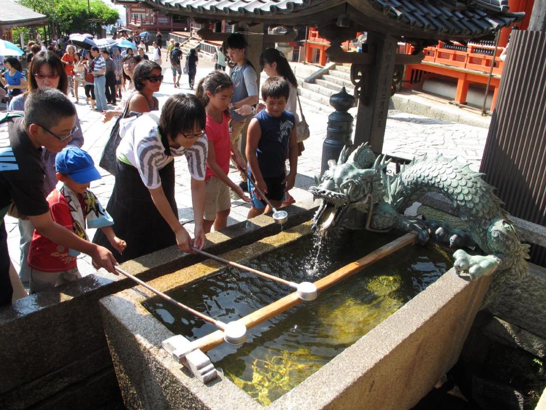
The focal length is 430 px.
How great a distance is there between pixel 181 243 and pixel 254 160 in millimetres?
1326

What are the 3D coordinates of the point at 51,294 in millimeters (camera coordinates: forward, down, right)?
(2351, 491, -1220)

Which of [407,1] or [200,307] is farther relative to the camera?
[407,1]

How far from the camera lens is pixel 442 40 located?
16.2ft

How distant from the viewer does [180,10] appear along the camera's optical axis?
202 inches

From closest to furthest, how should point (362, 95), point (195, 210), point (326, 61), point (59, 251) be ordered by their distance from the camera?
point (59, 251)
point (195, 210)
point (362, 95)
point (326, 61)

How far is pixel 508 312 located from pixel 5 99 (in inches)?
415

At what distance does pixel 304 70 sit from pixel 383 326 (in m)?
16.6

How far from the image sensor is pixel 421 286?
3131mm

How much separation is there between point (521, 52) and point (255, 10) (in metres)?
2.41

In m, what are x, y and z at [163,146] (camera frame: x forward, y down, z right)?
(2.55, -0.35, -0.66)

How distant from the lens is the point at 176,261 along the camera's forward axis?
2.86 m

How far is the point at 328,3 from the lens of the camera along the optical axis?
12.3ft

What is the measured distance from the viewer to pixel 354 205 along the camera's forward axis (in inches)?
124

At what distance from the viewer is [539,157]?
346 centimetres

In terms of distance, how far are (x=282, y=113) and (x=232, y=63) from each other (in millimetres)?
2345

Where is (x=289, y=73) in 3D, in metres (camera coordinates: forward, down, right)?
(4.82, -1.48, 0.18)

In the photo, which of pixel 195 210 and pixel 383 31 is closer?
pixel 195 210

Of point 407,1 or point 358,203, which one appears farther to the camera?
point 407,1

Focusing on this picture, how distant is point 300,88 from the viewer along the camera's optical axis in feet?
51.6

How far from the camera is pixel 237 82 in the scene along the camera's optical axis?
17.6ft

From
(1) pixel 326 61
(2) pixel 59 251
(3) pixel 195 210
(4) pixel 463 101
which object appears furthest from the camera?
(1) pixel 326 61

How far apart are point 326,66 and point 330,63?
0.36 m
